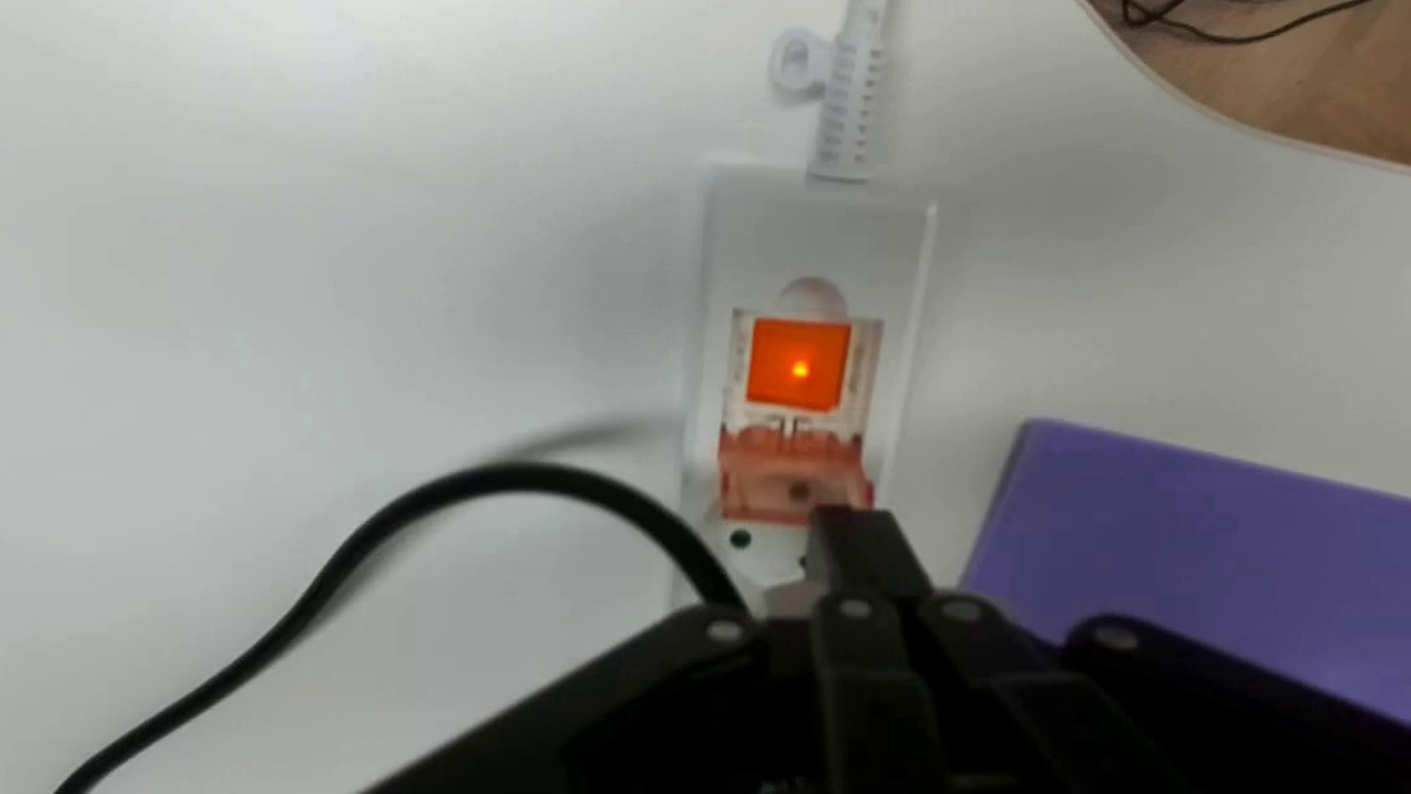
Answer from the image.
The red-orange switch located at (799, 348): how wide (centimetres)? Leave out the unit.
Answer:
2.1
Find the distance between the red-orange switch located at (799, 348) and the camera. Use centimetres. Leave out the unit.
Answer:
20.6
